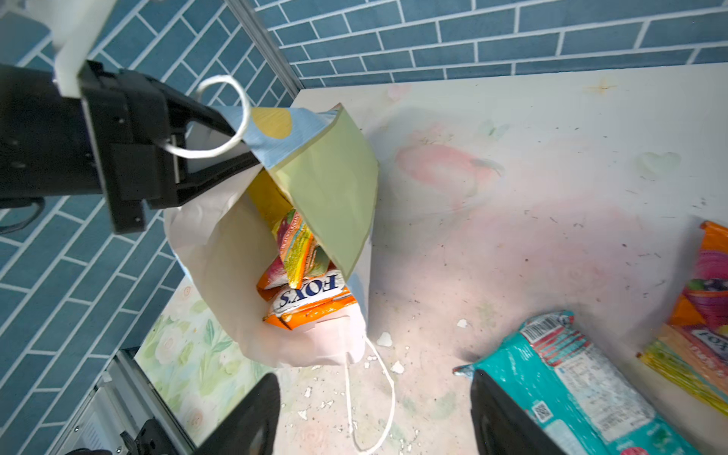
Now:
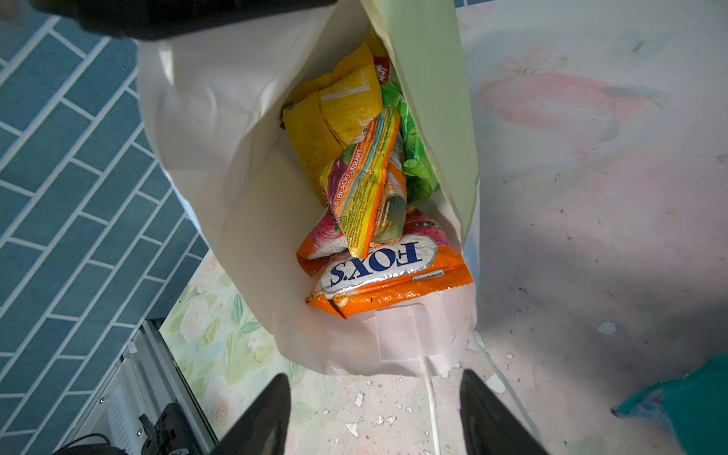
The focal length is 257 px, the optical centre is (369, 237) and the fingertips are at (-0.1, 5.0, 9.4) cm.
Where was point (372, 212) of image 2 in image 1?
[303, 258]
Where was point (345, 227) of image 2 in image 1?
[286, 268]
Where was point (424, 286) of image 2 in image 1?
[337, 304]
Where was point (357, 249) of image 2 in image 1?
[294, 283]
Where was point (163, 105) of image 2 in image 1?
[174, 219]
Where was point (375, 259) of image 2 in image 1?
[309, 288]
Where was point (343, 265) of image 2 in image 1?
[288, 293]
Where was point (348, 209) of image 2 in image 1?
[288, 257]
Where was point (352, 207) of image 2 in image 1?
[290, 255]
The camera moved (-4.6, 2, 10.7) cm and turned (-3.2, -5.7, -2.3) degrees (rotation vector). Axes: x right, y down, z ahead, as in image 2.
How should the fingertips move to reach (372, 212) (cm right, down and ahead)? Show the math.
In image 1: (303, 258)
Lens distortion: small
Corrected for the turn = (303, 258) rotated by (3.2, 5.7, 2.3) degrees = (329, 241)
Shift in x = 329 − 372 = -43 px
Pixels from centre = 329 − 369 = -40 px
Depth = (focal length × move right − pixels from centre × move ahead) ÷ shift = (257 × (-4.6) − (-40) × 10.7) ÷ (-43) = (-1182.2 − (-428)) ÷ (-43) = -754.2 ÷ (-43) = 17.5 cm
Right of the camera = (x − centre x) × depth ÷ focal length = (372 − 369) × 17.5 ÷ 257 = 0.2 cm
Down from the camera = (y − centre y) × depth ÷ focal length = (212 − 237) × 17.5 ÷ 257 = -1.7 cm
From the fingertips = (right, down, depth) − fingertips = (0.2, -1.7, 17.5) − (-0.1, 5.0, 9.4) = (0.3, -6.7, 8.1) cm
Between the fingers? no
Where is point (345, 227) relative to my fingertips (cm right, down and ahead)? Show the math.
In image 1: (286, 268)
Lens distortion: small
Corrected for the turn = (286, 268) rotated by (3.2, 5.7, 2.3) degrees = (313, 250)
Shift in x = 313 − 345 = -32 px
Pixels from centre = 313 − 369 = -56 px
Depth = (focal length × move right − pixels from centre × move ahead) ÷ shift = (257 × (-4.6) − (-56) × 10.7) ÷ (-32) = (-1182.2 − (-599.2)) ÷ (-32) = -583 ÷ (-32) = 18.2 cm
Right of the camera = (x − centre x) × depth ÷ focal length = (345 − 369) × 18.2 ÷ 257 = -1.7 cm
Down from the camera = (y − centre y) × depth ÷ focal length = (227 − 237) × 18.2 ÷ 257 = -0.7 cm
From the fingertips = (right, down, depth) − fingertips = (-1.7, -0.7, 18.2) − (-0.1, 5.0, 9.4) = (-1.6, -5.7, 8.8) cm
Between the fingers? no
